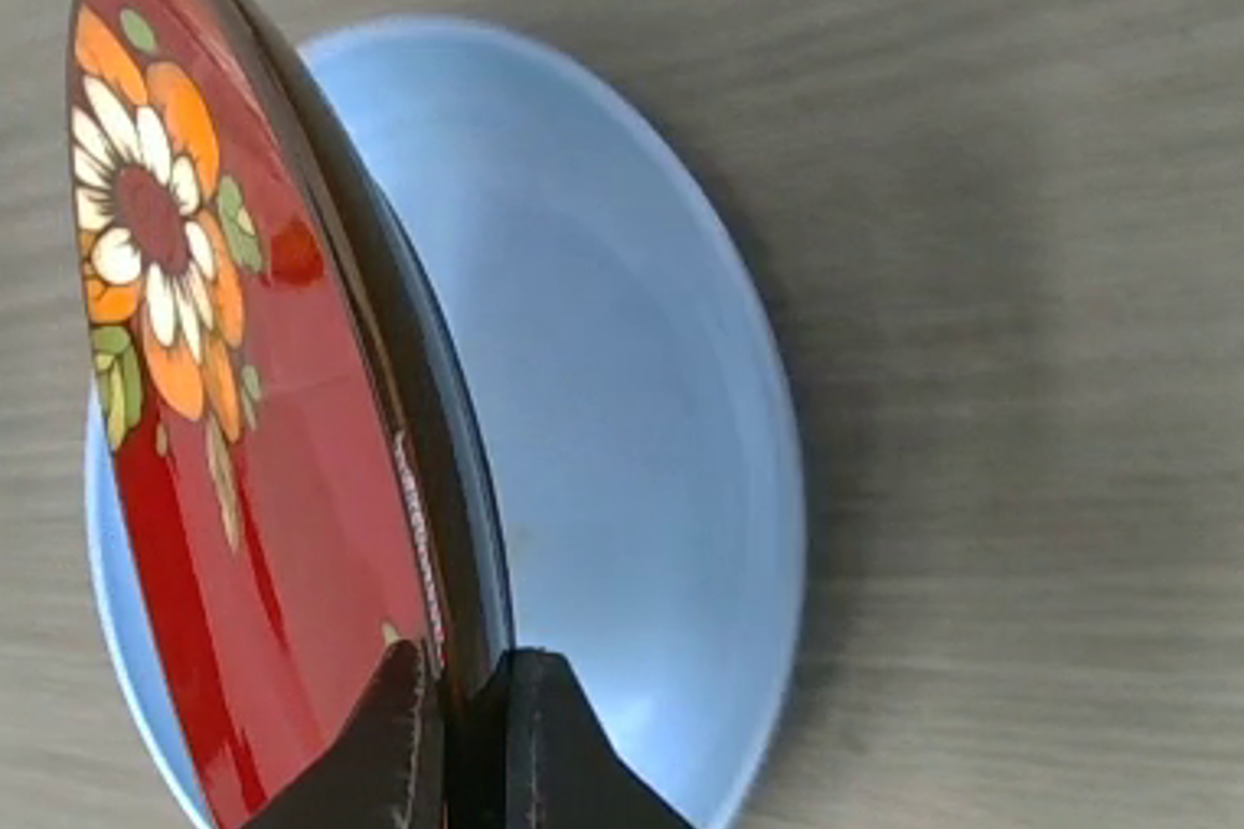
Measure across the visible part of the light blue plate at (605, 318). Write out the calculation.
True size ~ 14.9 cm
Edge pixels: (474, 23), (753, 783)
Apparent size = sqrt((753 - 474)**2 + (783 - 23)**2) = 810 px
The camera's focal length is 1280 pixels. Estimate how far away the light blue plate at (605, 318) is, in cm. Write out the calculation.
Depth = focal length * true size / apparent size = 1280 * 14.9 / 810 = 23.5 cm
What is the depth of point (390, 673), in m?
0.130
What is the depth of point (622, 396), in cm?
25.2
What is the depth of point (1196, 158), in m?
0.192
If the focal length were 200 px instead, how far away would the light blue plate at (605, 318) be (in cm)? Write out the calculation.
Depth = focal length * true size / apparent size = 200 * 14.9 / 810 = 3.7 cm
